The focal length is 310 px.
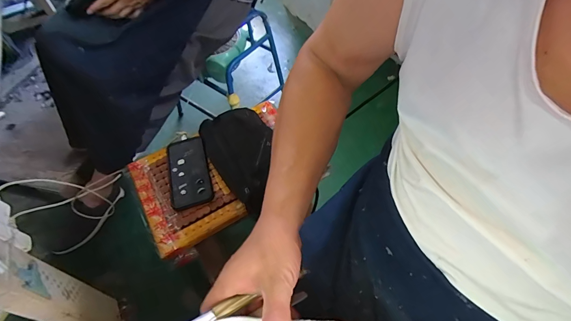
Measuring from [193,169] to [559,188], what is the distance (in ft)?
1.899

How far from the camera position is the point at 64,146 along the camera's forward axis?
1313mm

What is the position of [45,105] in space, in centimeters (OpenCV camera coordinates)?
(-109.3, -24.8, 142.5)

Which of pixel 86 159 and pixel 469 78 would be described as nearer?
pixel 469 78

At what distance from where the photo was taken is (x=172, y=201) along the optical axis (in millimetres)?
593

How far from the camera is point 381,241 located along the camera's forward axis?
0.328 metres

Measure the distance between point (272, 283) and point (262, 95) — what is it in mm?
1451

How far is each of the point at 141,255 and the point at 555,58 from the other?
125.0 cm

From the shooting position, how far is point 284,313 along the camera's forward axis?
25.5 cm

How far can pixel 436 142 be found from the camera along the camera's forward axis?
0.860 feet

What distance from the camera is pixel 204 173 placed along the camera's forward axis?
639 millimetres

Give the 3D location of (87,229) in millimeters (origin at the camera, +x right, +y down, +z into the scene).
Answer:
(-760, 264, 1202)

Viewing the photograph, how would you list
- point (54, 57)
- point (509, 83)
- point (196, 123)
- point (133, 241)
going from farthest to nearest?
point (196, 123) > point (133, 241) > point (54, 57) > point (509, 83)

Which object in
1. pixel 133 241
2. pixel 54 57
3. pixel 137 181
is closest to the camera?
pixel 137 181

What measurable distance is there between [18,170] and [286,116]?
4.344 feet

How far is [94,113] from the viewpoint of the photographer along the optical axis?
869 millimetres

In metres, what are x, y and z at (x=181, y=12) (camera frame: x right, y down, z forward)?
(-0.271, -0.385, 0.814)

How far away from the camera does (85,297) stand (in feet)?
2.480

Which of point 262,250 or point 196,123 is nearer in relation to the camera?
point 262,250

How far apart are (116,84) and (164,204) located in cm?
42.5

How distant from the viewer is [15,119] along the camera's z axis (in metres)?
1.352

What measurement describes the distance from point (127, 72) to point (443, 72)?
32.28 inches

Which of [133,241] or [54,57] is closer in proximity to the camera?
[54,57]
